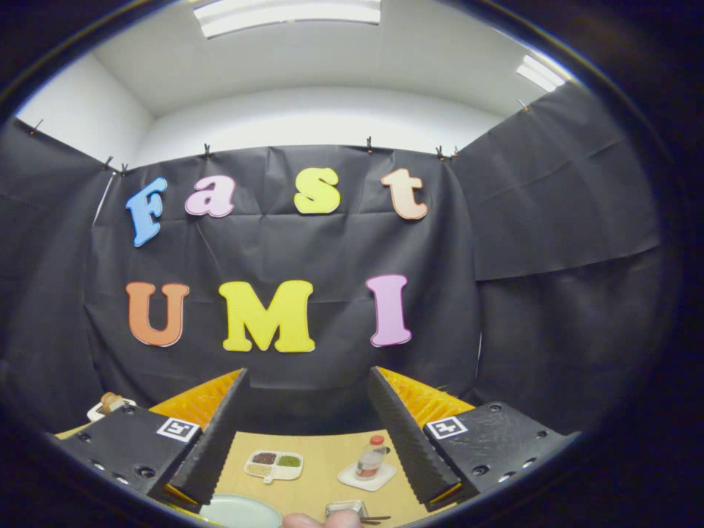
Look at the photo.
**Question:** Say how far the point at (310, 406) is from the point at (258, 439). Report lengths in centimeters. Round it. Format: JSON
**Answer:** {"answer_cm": 26}

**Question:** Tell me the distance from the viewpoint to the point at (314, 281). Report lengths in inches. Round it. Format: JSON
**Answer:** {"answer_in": 33}

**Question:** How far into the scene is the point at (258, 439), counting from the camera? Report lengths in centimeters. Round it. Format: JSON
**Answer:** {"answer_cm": 55}

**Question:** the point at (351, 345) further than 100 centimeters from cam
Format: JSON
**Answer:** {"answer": false}

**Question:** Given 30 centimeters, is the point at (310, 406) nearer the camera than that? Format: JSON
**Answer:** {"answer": false}

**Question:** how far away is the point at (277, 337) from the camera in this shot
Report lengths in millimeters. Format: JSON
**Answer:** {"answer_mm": 775}

